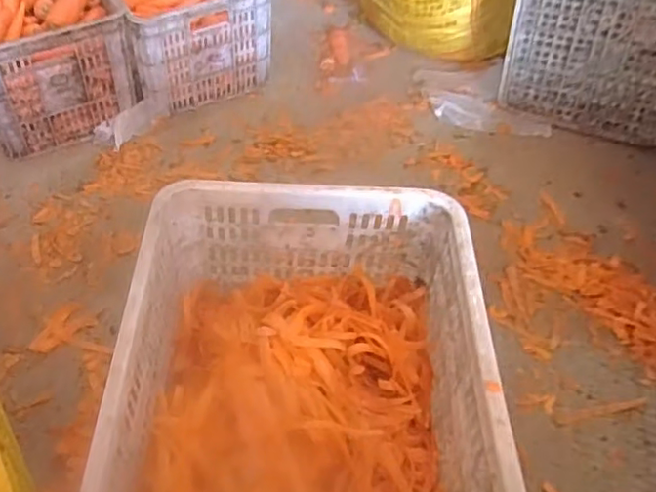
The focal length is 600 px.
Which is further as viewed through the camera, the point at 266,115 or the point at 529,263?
the point at 266,115

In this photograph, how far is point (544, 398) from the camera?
3.458 feet

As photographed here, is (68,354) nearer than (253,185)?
No

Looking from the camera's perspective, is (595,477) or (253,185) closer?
(253,185)

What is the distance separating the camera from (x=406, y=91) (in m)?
1.654

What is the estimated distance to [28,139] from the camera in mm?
1355

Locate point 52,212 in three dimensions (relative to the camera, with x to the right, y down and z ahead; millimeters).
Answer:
(-611, -74, 1247)

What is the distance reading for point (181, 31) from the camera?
138.4 cm

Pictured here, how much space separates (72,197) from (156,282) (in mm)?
599

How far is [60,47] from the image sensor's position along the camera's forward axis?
4.108ft

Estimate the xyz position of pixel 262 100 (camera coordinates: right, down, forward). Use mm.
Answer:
(-181, -388, 1590)

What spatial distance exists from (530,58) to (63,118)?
1118mm

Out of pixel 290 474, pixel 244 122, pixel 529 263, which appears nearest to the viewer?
pixel 290 474

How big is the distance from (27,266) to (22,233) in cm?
10.0

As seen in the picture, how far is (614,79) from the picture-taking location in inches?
57.81

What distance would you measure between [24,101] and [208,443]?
960mm

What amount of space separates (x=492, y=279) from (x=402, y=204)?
0.401 m

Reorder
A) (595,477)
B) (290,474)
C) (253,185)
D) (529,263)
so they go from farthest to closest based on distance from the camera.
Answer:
(529,263)
(595,477)
(253,185)
(290,474)

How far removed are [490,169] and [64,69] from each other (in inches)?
39.23

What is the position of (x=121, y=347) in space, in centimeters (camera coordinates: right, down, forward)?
(-24.1, 11.8, 67.0)

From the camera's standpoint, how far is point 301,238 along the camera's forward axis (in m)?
0.939

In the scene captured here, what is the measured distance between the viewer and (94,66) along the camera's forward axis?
1.325 metres

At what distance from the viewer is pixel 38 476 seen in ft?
2.835
